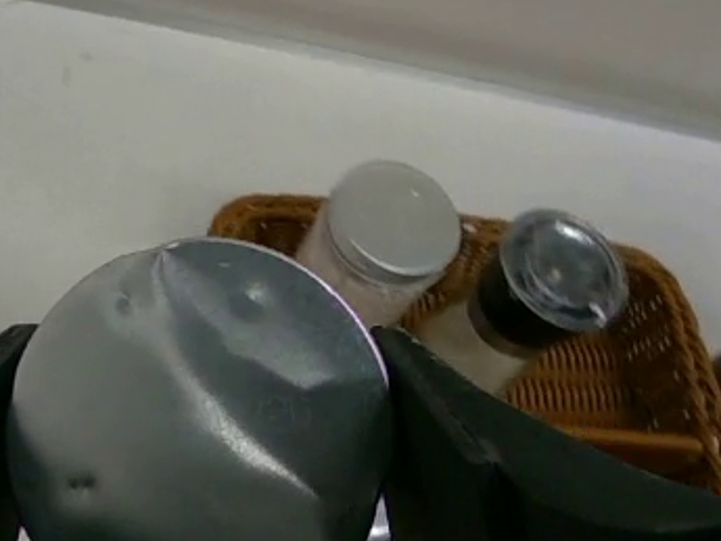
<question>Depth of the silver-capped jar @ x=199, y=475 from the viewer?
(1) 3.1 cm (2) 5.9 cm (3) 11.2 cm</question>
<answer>(3)</answer>
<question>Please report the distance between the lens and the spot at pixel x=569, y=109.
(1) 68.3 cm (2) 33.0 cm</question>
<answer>(1)</answer>
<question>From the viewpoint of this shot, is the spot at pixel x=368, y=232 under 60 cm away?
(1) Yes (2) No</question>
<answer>(1)</answer>
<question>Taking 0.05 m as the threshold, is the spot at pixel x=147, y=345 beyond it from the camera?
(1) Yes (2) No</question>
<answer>(1)</answer>
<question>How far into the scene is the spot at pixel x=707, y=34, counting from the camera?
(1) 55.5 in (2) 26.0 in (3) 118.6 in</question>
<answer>(2)</answer>
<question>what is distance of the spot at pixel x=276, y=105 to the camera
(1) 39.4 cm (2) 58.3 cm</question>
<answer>(2)</answer>
